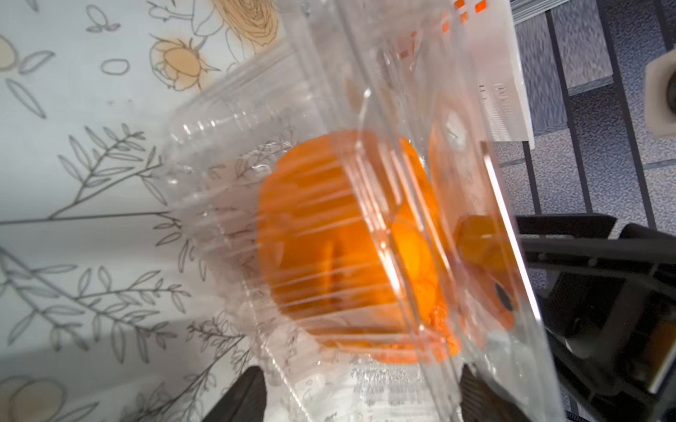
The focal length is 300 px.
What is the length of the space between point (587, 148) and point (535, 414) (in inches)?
27.59

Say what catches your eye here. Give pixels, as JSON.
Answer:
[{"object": "container", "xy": [227, 123]}]

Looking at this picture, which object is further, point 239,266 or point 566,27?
point 566,27

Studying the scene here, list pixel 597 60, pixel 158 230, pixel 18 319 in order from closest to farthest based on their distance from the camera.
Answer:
pixel 18 319
pixel 158 230
pixel 597 60

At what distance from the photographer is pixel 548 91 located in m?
0.643

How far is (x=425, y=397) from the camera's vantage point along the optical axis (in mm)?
240

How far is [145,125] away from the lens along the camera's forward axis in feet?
0.333

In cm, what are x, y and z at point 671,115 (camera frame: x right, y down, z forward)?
(13.4, -3.6, 11.1)

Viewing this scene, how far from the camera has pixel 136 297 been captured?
93 mm

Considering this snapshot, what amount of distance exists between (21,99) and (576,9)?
0.894 m

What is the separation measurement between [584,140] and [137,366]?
0.789 metres

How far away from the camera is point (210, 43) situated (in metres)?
0.126

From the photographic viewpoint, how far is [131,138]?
98 millimetres

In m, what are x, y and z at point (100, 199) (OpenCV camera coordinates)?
(-0.065, -0.003, 0.089)

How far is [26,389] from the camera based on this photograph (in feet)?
0.240

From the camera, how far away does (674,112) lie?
0.110 m

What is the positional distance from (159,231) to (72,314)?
0.093 ft

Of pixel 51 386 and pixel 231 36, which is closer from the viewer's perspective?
pixel 51 386
